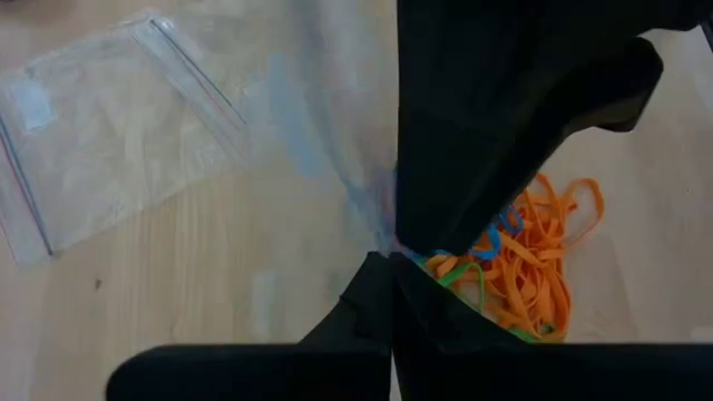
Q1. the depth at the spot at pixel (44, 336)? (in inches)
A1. 9.6 inches

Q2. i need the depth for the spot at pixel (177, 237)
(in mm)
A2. 270 millimeters

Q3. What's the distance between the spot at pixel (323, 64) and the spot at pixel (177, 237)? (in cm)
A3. 19.0 centimeters

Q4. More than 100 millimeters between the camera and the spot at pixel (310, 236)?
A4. yes

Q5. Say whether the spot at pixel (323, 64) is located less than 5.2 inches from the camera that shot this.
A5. no

